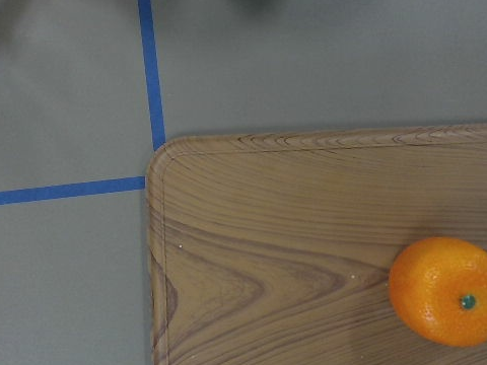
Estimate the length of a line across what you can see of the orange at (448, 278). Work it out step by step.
Actual size ≈ 6.9 cm
Edges: (448, 237), (448, 345)
Size in pixels = 345 − 237 = 108 px
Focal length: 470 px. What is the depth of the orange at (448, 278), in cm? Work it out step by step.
Depth = focal length × actual size / size in pixels = 470 × 6.9 / 108 = 30.0 cm
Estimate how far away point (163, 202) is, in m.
0.35
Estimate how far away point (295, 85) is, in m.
0.37
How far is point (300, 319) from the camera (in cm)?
34.5
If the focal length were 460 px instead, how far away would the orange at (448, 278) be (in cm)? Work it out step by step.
Depth = focal length × actual size / size in pixels = 460 × 6.9 / 108 = 29.4 cm
